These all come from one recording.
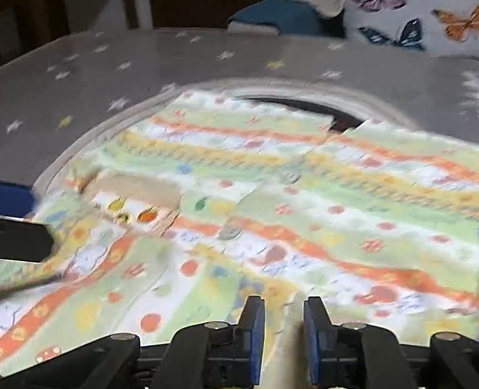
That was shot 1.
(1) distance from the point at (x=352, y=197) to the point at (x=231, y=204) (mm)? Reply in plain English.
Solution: The direct distance between the point at (x=352, y=197) and the point at (x=231, y=204) works out to 79 millimetres.
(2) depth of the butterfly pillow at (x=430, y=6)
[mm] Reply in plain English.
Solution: The estimated depth of the butterfly pillow at (x=430, y=6) from the camera is 1295 millimetres.
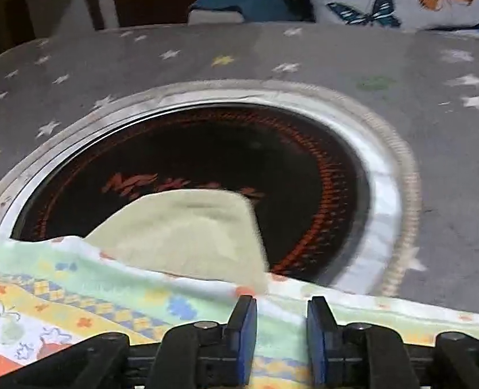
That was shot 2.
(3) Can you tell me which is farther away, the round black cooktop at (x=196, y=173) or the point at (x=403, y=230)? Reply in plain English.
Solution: Of the round black cooktop at (x=196, y=173) and the point at (x=403, y=230), the one sitting further away is the round black cooktop at (x=196, y=173).
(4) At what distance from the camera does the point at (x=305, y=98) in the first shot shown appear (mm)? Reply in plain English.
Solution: Looking through the camera, the point at (x=305, y=98) in the first shot shown is about 409 millimetres away.
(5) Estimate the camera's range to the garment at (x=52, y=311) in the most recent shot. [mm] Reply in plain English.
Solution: The range from the camera to the garment at (x=52, y=311) in the most recent shot is 170 millimetres.
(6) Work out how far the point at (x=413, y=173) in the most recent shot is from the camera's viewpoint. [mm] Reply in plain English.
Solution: The distance from the camera to the point at (x=413, y=173) in the most recent shot is 241 millimetres.
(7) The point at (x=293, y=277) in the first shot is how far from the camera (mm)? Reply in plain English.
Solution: The z-distance from the camera to the point at (x=293, y=277) in the first shot is 210 millimetres.
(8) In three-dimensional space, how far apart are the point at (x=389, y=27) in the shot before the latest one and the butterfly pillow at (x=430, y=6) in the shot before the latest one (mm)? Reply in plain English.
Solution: The straight-line distance between the point at (x=389, y=27) in the shot before the latest one and the butterfly pillow at (x=430, y=6) in the shot before the latest one is 181 millimetres.
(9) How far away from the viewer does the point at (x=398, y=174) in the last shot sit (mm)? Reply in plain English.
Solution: The estimated depth of the point at (x=398, y=174) in the last shot from the camera is 244 millimetres.
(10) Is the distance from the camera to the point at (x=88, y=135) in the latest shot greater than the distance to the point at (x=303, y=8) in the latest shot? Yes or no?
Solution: no
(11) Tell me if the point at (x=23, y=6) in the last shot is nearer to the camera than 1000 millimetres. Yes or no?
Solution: no
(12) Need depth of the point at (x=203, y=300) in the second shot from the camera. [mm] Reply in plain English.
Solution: In camera coordinates, the point at (x=203, y=300) in the second shot has a depth of 163 millimetres.
